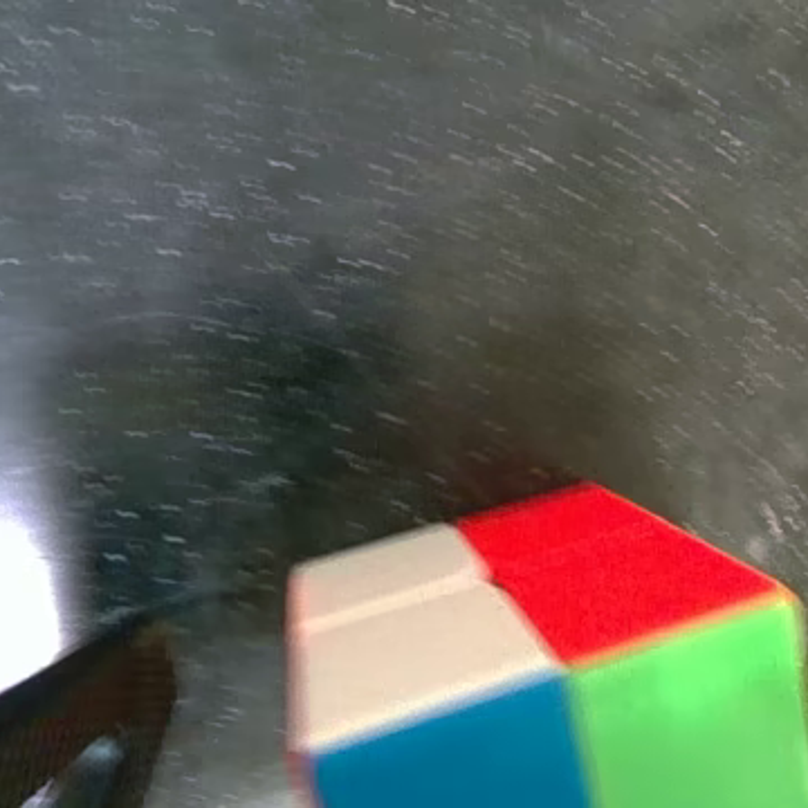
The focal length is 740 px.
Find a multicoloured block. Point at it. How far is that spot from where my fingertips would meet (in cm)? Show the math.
Where the fingertips would meet: at (487, 637), depth ≈ 9.9 cm
Multicoloured block: at (551, 660), depth ≈ 7.4 cm
Forward = object depth − fingertip depth = 7.4 − 9.9 = -2.5 cm
Right of the fingertips ≈ 0.6 cm
Down from the fingertips ≈ -0.5 cm
Total distance = √(forward² + right² + down²) = √((-2.5)² + 0.6² + (-0.5)²) = 2.6 cm
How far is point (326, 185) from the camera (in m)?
0.11
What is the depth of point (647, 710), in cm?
7.4
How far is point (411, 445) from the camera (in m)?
0.12
